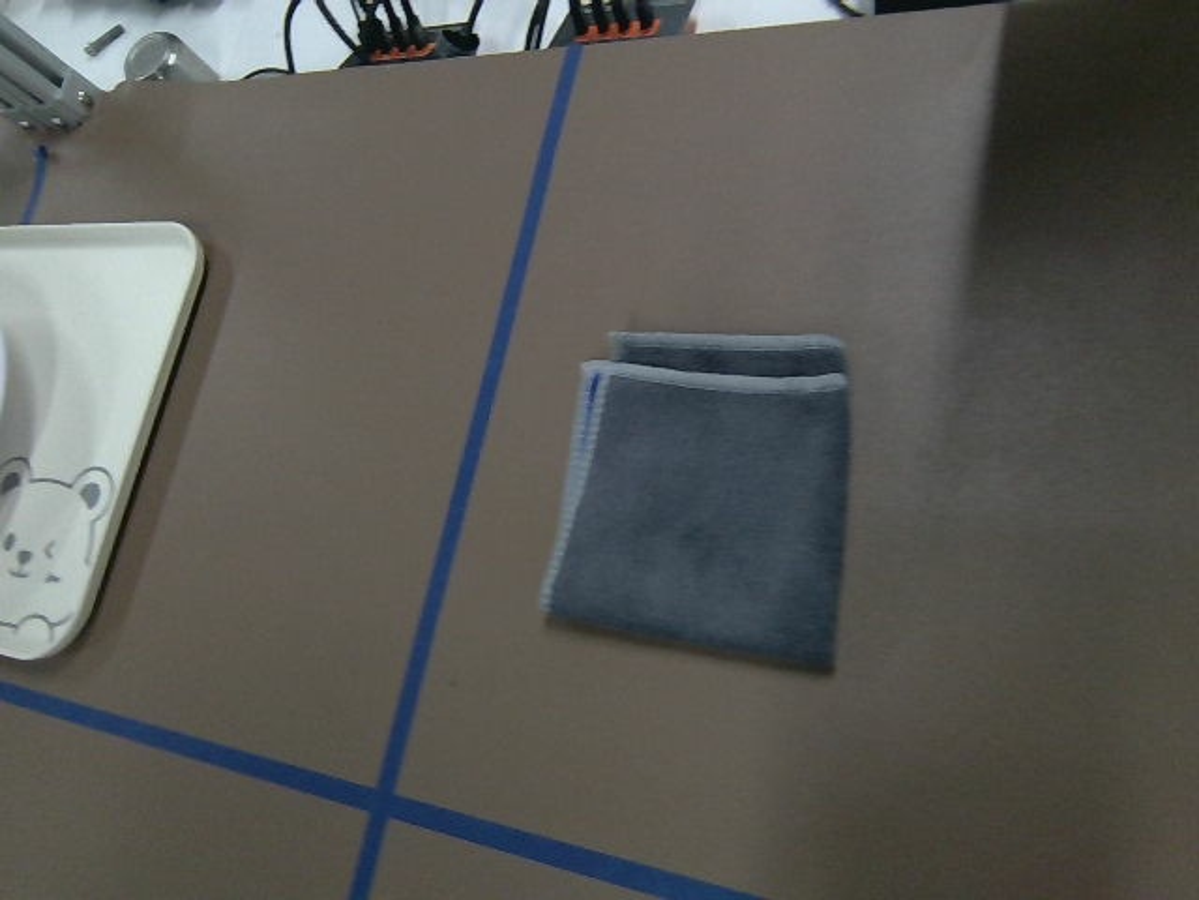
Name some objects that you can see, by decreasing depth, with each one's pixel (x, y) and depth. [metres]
white bear tray: [94, 319]; 0.545 m
gray folded cloth: [705, 492]; 0.368 m

